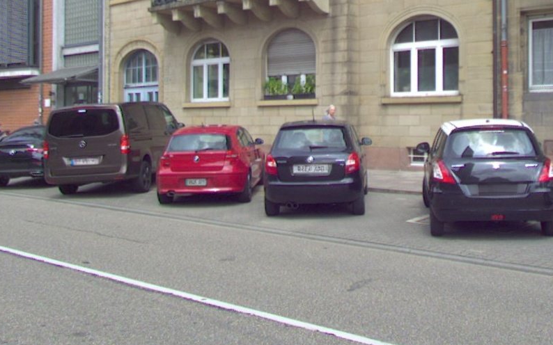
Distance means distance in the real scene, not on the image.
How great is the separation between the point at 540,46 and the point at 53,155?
407 inches

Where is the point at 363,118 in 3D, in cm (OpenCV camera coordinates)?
(220, -131, 1725)

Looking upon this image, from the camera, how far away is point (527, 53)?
47.2 ft

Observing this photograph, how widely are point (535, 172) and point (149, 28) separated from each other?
17023mm

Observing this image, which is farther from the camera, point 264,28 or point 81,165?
point 264,28

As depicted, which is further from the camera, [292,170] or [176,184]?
[176,184]

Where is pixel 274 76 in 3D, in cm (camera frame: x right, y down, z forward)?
(-5, -257, 1909)

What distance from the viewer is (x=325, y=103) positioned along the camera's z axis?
17563mm

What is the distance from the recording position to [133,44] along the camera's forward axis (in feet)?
78.3

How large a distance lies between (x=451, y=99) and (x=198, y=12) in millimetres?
7886

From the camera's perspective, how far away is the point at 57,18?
90.2 ft

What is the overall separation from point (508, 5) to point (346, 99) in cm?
452

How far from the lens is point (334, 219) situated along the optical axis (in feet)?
36.2

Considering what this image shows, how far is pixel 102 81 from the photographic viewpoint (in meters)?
25.3

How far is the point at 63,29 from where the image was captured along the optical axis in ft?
90.8

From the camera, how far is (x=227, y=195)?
1274 cm

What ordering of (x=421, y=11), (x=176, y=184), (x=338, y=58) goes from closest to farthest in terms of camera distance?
(x=176, y=184), (x=421, y=11), (x=338, y=58)

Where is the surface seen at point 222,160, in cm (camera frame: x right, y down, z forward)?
(-94, -22, 1240)

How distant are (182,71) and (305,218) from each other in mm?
11614

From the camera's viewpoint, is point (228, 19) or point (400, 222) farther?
point (228, 19)

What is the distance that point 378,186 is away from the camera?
14.3 meters

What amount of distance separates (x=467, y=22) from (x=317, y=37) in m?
4.09

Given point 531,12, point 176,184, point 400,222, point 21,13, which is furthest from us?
point 21,13
